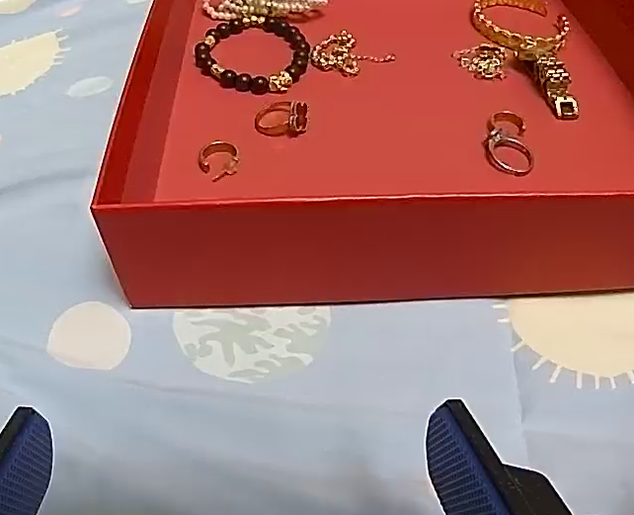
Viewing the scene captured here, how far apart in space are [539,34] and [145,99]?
22.9 centimetres

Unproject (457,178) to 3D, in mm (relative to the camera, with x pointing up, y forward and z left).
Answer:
(32, 247, -58)

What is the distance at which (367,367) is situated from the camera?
192 mm

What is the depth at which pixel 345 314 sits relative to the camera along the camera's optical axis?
20.4 cm

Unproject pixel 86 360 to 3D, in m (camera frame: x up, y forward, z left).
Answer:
(-0.034, 0.190, 0.075)

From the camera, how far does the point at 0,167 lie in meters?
0.25

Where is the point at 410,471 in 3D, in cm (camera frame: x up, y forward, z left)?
(-6.1, 16.7, -2.8)

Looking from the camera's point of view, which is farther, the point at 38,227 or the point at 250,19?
the point at 250,19

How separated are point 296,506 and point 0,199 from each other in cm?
17.7

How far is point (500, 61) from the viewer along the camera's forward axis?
0.30m

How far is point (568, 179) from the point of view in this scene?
0.813ft

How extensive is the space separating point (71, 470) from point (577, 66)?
12.02 inches

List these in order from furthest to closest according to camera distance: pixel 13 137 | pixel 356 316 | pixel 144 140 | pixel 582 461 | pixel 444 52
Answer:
pixel 444 52 > pixel 13 137 > pixel 144 140 > pixel 356 316 > pixel 582 461

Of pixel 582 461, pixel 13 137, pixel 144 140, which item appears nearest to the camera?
pixel 582 461

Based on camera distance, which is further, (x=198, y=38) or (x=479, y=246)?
(x=198, y=38)

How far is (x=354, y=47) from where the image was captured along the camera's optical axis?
310mm

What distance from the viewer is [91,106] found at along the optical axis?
0.28 m

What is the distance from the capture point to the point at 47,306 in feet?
0.67

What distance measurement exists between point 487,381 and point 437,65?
0.577 feet

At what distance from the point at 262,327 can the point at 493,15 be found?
24.6 centimetres

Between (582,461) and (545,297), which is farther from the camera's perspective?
(545,297)

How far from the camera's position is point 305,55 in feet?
0.97

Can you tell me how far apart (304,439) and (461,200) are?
0.08 meters
